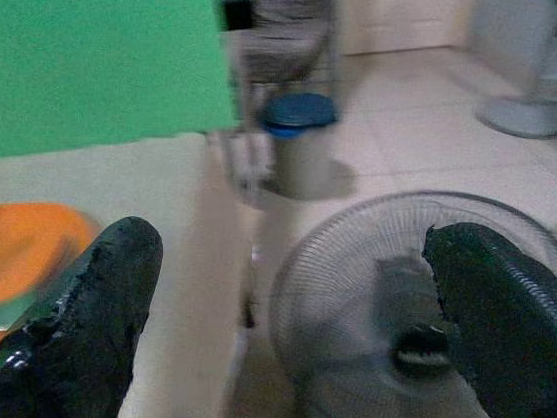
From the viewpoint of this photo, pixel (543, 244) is 536 millimeters away.
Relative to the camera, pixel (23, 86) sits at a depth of 366 millimeters.
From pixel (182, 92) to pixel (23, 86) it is 145 millimeters.
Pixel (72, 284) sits 68 millimeters from the camera.
